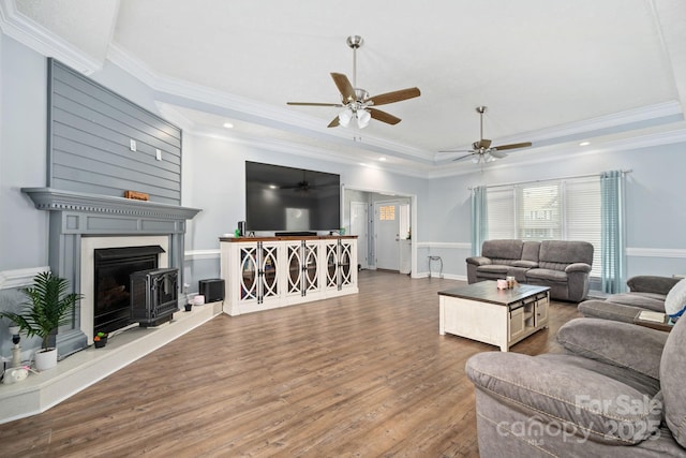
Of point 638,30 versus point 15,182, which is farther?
point 638,30

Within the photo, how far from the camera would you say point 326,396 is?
225 centimetres

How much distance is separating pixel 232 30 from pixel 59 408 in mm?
3177

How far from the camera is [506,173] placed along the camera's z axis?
6852 millimetres

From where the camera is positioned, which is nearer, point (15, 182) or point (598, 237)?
point (15, 182)

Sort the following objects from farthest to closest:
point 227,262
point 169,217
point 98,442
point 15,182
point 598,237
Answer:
point 598,237, point 227,262, point 169,217, point 15,182, point 98,442

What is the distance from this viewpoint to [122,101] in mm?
3250

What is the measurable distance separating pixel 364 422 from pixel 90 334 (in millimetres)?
2546

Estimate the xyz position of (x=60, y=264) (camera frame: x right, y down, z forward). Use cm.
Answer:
(-225, 28, 256)

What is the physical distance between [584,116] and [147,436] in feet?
21.1

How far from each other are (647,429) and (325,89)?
3991 mm

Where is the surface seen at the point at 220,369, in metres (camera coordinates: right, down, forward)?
(-1.03, 1.18, 2.70)

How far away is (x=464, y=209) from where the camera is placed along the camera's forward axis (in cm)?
752

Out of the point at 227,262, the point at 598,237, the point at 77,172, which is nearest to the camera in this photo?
the point at 77,172

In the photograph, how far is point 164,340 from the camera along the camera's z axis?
3.29 m

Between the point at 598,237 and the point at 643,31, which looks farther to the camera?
the point at 598,237

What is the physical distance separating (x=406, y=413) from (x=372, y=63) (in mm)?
3209

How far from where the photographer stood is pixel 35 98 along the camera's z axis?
2.46 metres

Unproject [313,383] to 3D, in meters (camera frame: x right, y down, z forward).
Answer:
(-0.22, 1.17, 2.44)

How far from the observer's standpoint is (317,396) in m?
2.25

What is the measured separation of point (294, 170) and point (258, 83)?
178 centimetres

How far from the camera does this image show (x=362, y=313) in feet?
14.6

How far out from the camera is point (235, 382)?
2.47m
